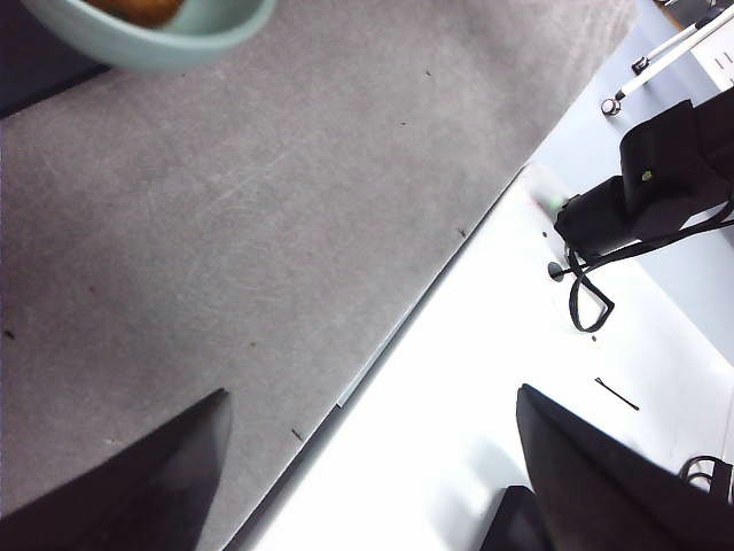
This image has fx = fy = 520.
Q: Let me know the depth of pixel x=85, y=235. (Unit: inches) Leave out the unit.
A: 11
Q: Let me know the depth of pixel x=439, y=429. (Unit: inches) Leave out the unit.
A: 14
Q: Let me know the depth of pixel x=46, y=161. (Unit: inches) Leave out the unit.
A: 11
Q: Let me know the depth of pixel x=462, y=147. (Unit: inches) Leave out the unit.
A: 19
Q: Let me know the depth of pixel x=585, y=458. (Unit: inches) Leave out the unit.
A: 3
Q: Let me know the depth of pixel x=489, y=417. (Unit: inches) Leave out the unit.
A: 15
